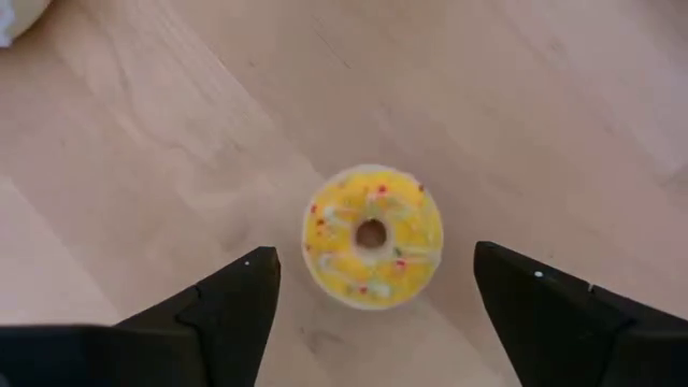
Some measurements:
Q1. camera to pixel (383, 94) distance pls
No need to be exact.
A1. 136mm.

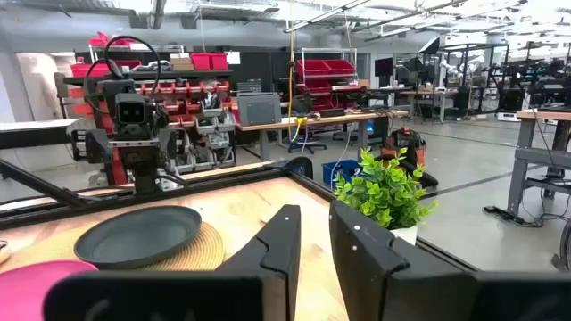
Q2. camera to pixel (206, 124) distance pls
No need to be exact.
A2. 2463mm.

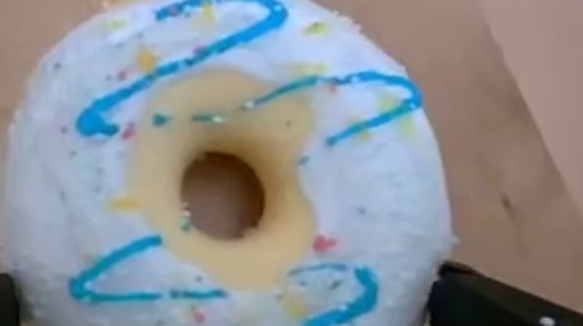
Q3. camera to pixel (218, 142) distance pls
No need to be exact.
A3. 104mm.

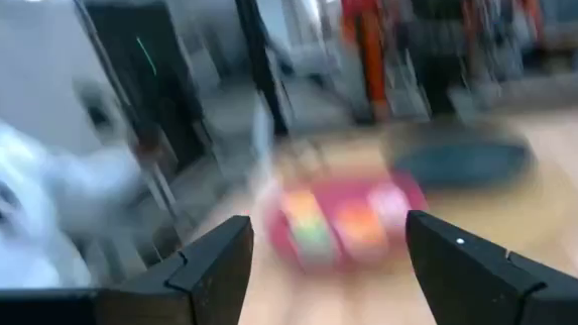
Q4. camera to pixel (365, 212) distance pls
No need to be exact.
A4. 388mm.

